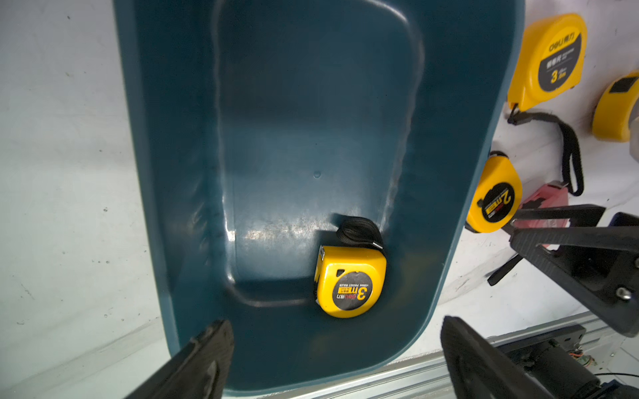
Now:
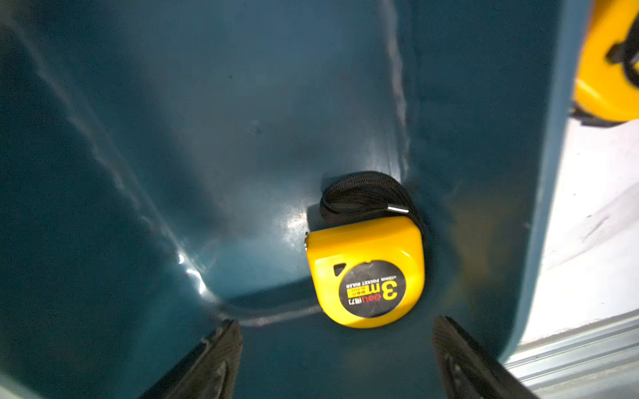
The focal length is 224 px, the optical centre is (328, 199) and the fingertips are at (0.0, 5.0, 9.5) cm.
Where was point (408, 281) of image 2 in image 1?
[373, 289]
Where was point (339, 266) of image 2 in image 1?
[340, 271]
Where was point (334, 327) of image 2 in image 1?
[316, 314]
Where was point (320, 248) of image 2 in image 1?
[333, 257]
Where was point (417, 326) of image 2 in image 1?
[368, 321]
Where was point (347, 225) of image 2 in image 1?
[348, 247]
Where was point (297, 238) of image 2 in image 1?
[309, 247]
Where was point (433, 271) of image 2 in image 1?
[386, 287]
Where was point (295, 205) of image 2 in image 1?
[317, 226]
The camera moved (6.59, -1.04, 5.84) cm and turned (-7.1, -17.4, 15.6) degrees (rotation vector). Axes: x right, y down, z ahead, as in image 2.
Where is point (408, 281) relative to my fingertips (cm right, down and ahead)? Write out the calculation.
In image 1: (373, 289)
Lens distortion: small
Without the rotation = (373, 289) rotated by (7.1, 17.4, -15.6) degrees = (469, 241)
Disparity in x = 469 - 408 = 61 px
Pixels from centre = 469 - 328 = 141 px
Depth = (focal length * move right - pixels from centre * move ahead) / disparity = (224 * 6.59 - 141 * 5.84) / 61 = (1476.16 - 823.44) / 61 = 652.72 / 61 = 10.7 cm
Right of the camera ≈ 3.8 cm
Down from the camera ≈ 3.7 cm
Offset = (right, down, depth) - fingertips = (3.8, 3.7, 10.7) - (0.0, 5.0, 9.5) = (3.8, -1.3, 1.2) cm
Is that point where the fingertips would close? no
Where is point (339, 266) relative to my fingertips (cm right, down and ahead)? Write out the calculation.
In image 1: (340, 271)
Lens distortion: small
Without the rotation = (340, 271) rotated by (7.1, 17.4, -15.6) degrees = (426, 230)
Disparity in x = 426 - 339 = 87 px
Pixels from centre = 426 - 328 = 98 px
Depth = (focal length * move right - pixels from centre * move ahead) / disparity = (224 * 6.59 - 98 * 5.84) / 87 = (1476.16 - 572.32) / 87 = 903.84 / 87 = 10.4 cm
Right of the camera ≈ 0.5 cm
Down from the camera ≈ 2.9 cm
Offset = (right, down, depth) - fingertips = (0.5, 2.9, 10.4) - (0.0, 5.0, 9.5) = (0.5, -2.1, 0.9) cm
Is that point where the fingertips would close? no
